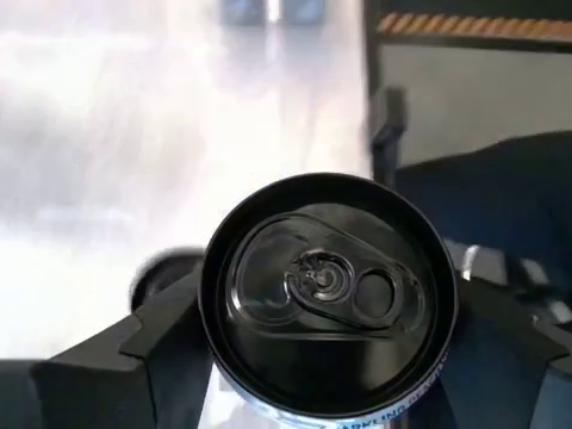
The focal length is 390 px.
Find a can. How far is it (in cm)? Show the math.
Location: (329, 296)
Opposite edges: (199, 300), (457, 300)
Size in the image = 457 − 199 = 258 px
Actual size ≈ 5.6 cm
Depth = focal length × actual size ÷ size in the image = 390 × 5.6 ÷ 258 = 8.5 cm
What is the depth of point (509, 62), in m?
1.322
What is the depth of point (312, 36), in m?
0.462
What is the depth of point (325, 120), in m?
0.424
